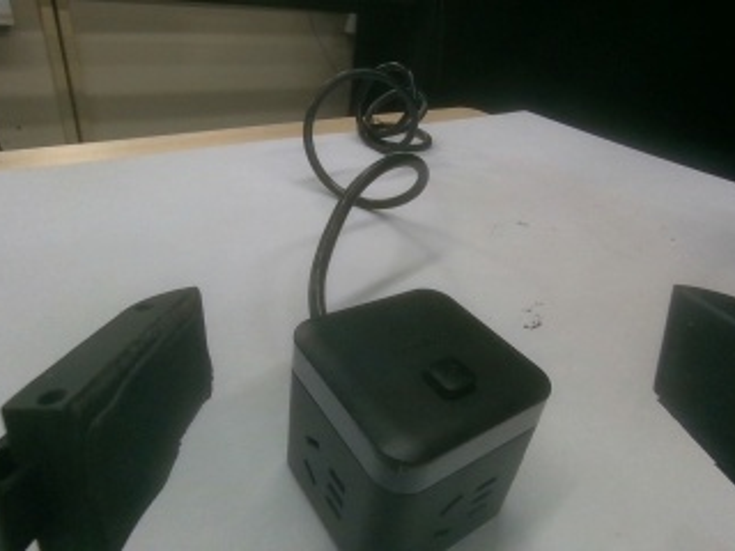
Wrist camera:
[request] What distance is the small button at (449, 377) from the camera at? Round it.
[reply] 5 inches
